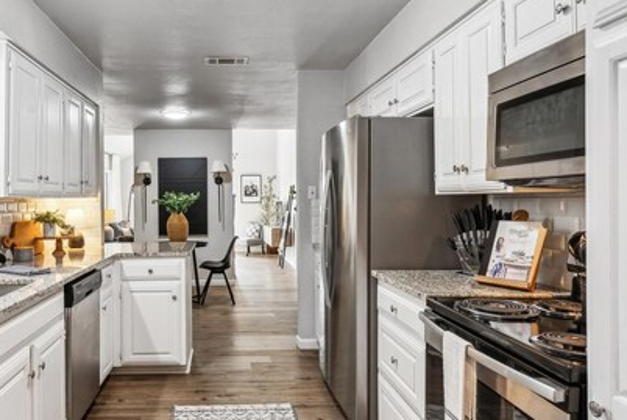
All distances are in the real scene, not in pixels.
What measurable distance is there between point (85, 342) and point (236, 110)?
3991 mm

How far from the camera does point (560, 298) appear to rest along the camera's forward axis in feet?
6.95

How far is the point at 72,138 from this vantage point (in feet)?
11.6

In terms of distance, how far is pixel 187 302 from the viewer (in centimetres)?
385

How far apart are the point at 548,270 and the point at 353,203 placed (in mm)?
970

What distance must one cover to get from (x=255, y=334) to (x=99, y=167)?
213 centimetres

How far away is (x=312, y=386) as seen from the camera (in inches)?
142

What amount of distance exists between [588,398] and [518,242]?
1.16 metres

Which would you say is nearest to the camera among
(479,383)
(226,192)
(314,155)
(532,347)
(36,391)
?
(532,347)

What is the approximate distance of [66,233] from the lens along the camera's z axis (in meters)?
3.77

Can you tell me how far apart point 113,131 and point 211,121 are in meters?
2.02

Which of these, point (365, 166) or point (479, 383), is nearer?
point (479, 383)

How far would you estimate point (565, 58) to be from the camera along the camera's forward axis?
1723 mm

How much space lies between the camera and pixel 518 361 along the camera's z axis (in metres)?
1.48

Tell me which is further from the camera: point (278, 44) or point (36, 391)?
point (278, 44)

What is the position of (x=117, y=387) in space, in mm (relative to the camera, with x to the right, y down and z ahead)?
(-1352, 1226, 3431)

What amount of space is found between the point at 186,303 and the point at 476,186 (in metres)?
2.28

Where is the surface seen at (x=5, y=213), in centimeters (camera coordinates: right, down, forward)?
(-198, 2, 310)

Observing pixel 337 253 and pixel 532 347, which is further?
pixel 337 253

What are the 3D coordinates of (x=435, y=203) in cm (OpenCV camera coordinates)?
(65, -4, 293)

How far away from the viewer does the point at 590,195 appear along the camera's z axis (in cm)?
128

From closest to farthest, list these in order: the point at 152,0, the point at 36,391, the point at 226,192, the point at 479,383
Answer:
the point at 479,383 < the point at 36,391 < the point at 152,0 < the point at 226,192

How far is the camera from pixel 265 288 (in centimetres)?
752
